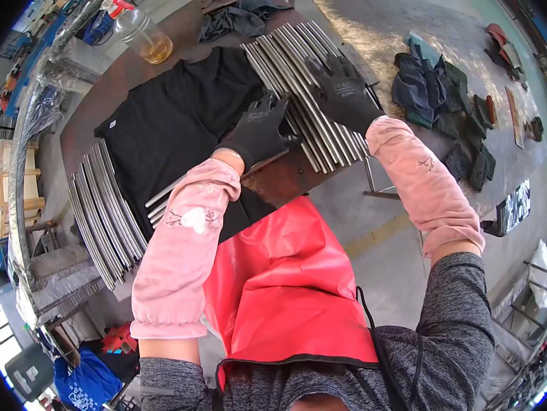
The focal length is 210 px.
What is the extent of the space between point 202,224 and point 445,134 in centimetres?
55.1

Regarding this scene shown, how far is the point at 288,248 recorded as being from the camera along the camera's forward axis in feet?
1.668

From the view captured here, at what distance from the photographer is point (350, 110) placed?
0.308 meters

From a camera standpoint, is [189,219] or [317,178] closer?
[189,219]

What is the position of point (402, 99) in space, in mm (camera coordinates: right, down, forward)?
(280, -234, 355)

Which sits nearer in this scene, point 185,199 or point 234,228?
point 185,199

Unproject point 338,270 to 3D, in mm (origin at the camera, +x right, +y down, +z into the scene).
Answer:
(146, 146, 441)

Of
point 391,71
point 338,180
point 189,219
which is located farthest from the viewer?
point 338,180

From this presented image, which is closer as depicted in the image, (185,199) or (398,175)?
(185,199)

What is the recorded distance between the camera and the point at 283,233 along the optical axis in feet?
1.707

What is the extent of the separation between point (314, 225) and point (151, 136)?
449 millimetres

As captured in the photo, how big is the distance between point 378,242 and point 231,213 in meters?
0.989

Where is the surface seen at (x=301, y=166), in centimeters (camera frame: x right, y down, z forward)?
(5.6, -7.8, 41.0)

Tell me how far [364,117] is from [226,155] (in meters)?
0.231

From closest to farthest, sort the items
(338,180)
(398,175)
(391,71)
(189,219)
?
(189,219), (398,175), (391,71), (338,180)

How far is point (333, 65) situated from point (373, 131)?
0.167 metres

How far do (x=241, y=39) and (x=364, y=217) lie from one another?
1.023 metres

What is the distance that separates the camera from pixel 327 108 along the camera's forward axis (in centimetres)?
33.3

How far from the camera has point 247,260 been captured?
1.804 ft

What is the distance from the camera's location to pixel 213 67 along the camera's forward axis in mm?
390

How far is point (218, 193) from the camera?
268mm

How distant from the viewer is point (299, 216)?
506 millimetres

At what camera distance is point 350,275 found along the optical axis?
1.542 ft
